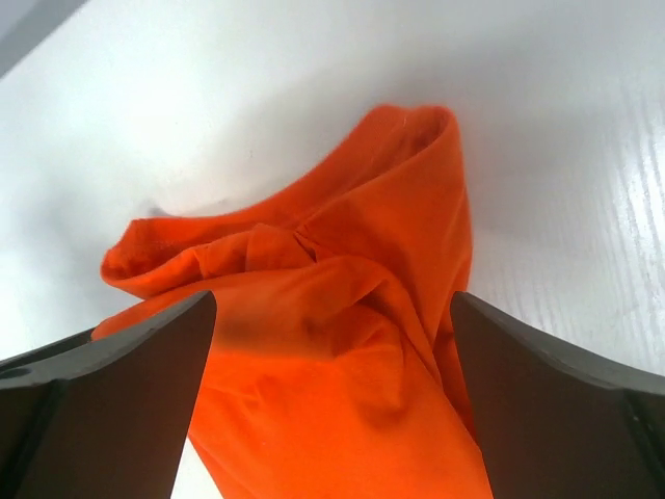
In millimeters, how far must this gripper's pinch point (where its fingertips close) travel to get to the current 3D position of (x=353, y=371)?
56

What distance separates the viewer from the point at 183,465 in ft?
1.22

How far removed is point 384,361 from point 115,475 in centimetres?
12.2

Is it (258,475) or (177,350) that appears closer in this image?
(177,350)

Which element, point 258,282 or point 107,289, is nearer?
point 258,282

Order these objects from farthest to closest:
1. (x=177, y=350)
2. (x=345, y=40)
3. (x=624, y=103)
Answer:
(x=345, y=40) > (x=624, y=103) > (x=177, y=350)

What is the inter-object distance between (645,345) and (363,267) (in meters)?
0.14

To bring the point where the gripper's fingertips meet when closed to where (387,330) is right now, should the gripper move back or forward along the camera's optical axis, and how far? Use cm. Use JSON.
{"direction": "forward", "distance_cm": 3.2}

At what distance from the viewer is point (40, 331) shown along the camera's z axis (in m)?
0.43

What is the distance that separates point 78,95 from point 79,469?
33.2cm

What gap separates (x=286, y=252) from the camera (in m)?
0.20

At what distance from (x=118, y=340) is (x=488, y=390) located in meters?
0.10

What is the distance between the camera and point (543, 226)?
0.20m

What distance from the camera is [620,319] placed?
193mm

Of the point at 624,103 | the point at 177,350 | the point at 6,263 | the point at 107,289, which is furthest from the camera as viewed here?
the point at 6,263

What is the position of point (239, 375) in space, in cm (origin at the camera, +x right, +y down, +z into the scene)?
(-4.9, 6.2, 20.9)

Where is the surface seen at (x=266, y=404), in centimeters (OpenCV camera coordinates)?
(-3.5, 7.8, 21.1)

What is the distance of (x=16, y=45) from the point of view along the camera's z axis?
0.33 m

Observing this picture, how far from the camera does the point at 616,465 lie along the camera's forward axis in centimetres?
6.3

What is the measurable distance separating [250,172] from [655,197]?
8.50 inches

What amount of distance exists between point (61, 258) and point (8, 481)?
380mm

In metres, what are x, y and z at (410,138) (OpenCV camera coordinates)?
(0.036, -0.055, 0.188)

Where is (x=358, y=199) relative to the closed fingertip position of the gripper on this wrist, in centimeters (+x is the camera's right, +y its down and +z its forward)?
(1.3, -4.3, 3.0)

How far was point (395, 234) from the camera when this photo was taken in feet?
0.59

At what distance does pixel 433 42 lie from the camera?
0.659ft

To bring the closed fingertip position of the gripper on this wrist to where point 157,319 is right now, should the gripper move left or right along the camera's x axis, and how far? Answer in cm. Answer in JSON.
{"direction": "left", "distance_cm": 4.7}

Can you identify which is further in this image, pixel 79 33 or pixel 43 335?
pixel 43 335
